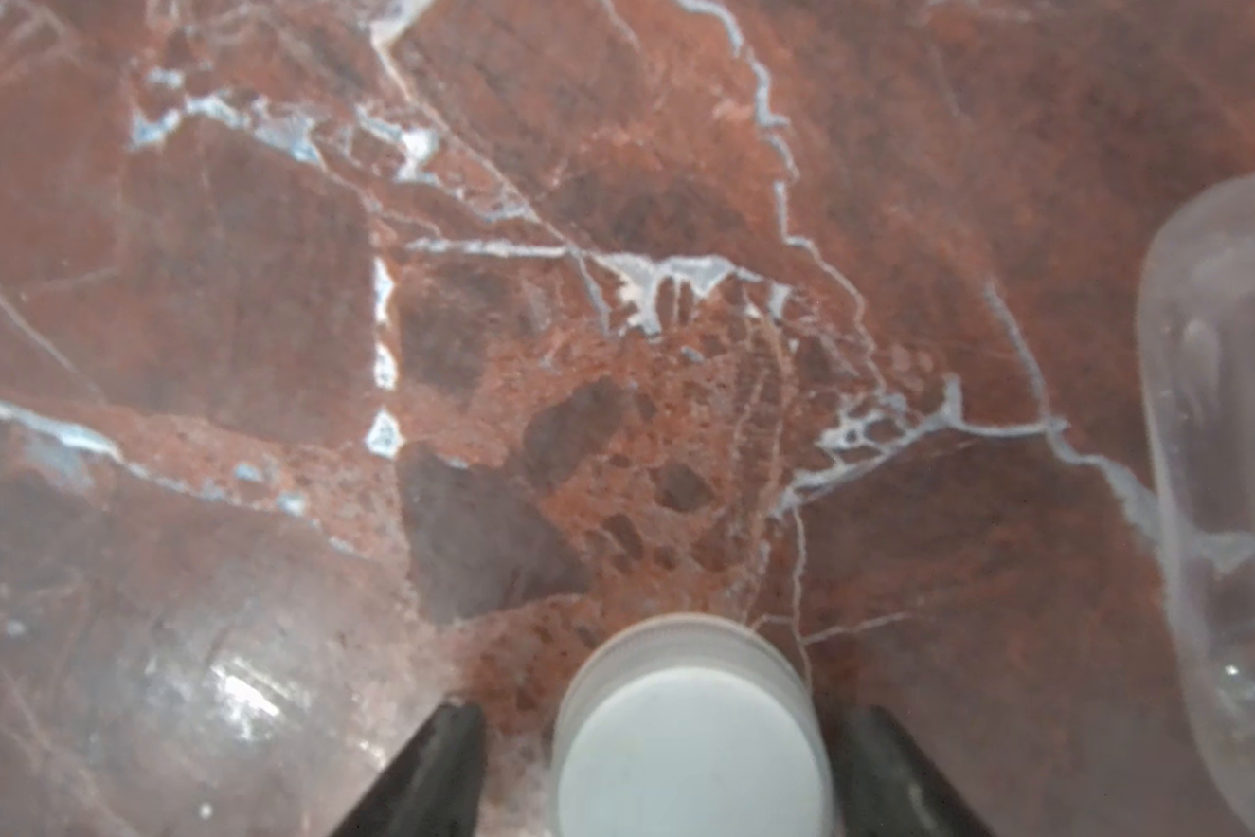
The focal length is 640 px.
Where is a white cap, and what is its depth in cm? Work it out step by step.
Pixel: (692, 795)
Endpoints: (553, 773), (829, 773)
Size in pixels = 829 - 553 = 276 px
Actual size: about 3.8 cm
Depth = focal length * actual size / size in pixels = 640 * 3.8 / 276 = 8.8 cm
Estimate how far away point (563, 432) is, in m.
0.097
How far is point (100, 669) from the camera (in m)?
0.098
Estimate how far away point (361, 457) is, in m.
0.097
